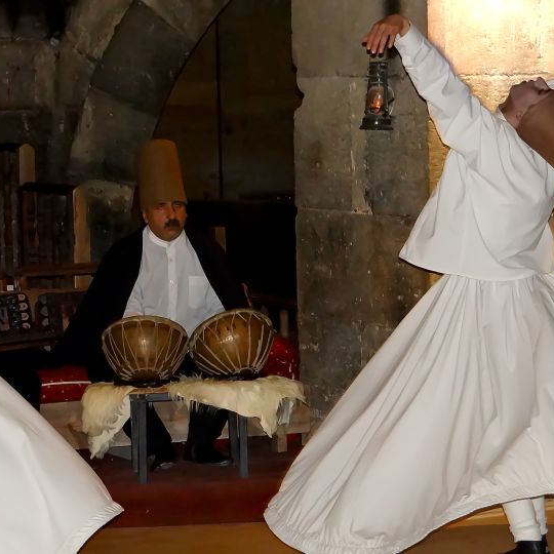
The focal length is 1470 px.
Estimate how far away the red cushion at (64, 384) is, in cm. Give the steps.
Edge pixels: (40, 383), (90, 383)
Physical size ≈ 24.1 cm
Size in pixels = 90 - 40 = 50 px
Depth = focal length · physical size / size in pixels = 1470 · 24.1 / 50 = 708.5 cm
